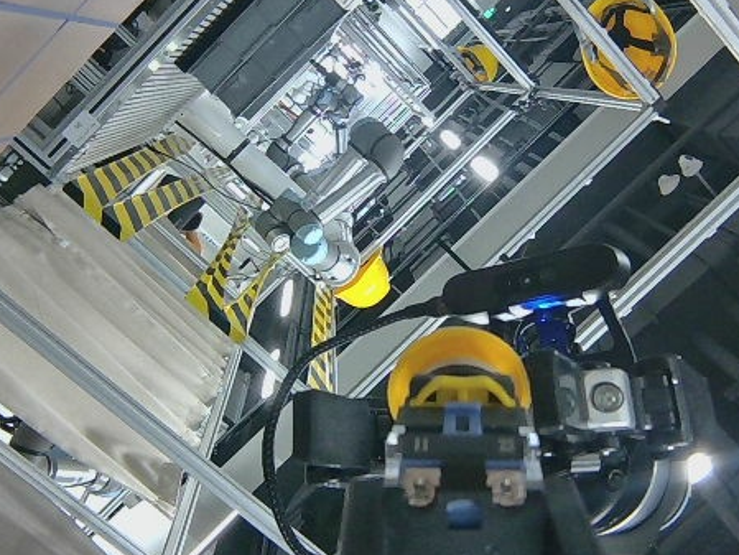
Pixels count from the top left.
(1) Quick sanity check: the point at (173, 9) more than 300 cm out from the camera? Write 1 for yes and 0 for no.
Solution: 0
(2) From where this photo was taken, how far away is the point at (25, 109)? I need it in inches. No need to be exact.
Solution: around 46 in
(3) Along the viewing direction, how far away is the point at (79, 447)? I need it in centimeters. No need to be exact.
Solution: around 261 cm
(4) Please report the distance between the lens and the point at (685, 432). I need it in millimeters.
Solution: around 232 mm
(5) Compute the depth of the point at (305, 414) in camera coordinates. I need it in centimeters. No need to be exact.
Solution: around 25 cm
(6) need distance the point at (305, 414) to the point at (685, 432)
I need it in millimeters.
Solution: around 118 mm
